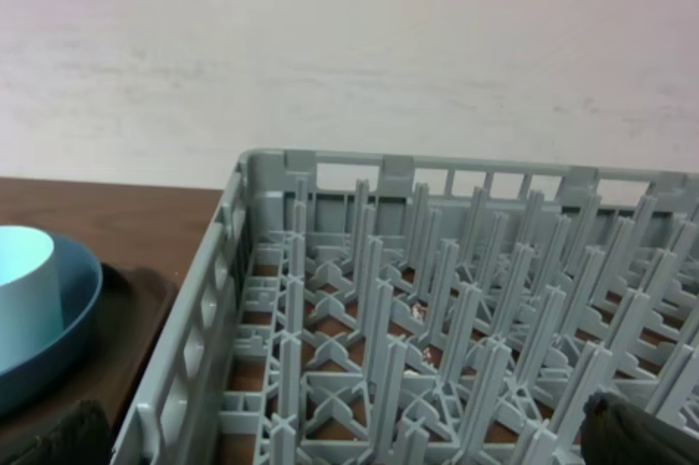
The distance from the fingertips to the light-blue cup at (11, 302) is 25 centimeters.
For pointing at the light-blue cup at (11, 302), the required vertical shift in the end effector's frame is down.
